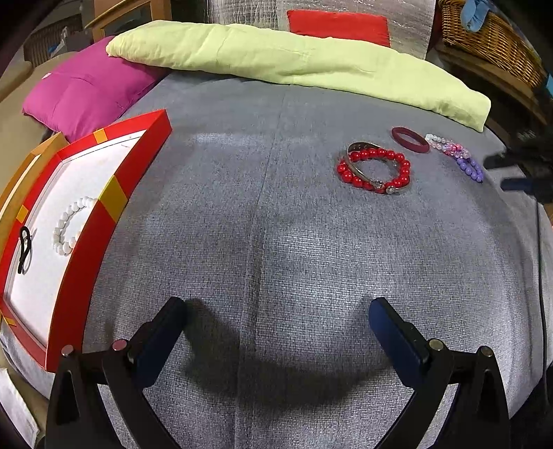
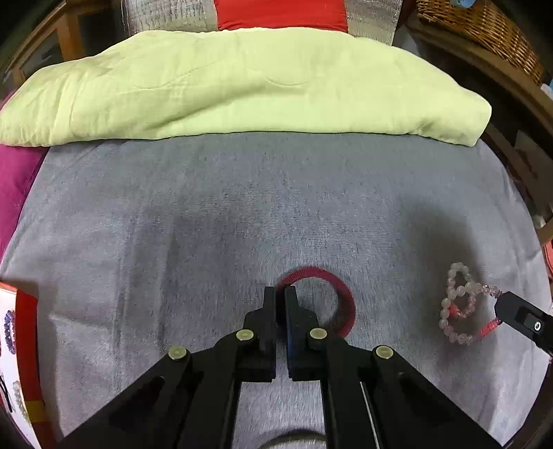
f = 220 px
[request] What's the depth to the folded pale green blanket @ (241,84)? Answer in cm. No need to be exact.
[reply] 19 centimeters
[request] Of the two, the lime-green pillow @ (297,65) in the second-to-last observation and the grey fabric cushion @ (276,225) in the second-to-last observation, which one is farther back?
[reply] the lime-green pillow
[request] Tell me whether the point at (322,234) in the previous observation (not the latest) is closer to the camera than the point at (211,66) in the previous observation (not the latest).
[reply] yes
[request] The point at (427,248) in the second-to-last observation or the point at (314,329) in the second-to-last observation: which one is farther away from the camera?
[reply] the point at (427,248) in the second-to-last observation
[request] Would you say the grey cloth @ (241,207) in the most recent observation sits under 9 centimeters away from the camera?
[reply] no
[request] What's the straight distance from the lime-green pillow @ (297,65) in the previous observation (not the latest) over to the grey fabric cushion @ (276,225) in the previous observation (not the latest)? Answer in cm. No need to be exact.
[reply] 33 centimeters
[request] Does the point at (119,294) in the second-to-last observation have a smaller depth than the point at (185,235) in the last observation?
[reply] yes
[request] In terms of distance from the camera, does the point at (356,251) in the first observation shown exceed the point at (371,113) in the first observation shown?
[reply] no
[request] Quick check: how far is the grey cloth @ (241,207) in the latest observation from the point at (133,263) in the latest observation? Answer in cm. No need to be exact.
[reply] 10 centimeters
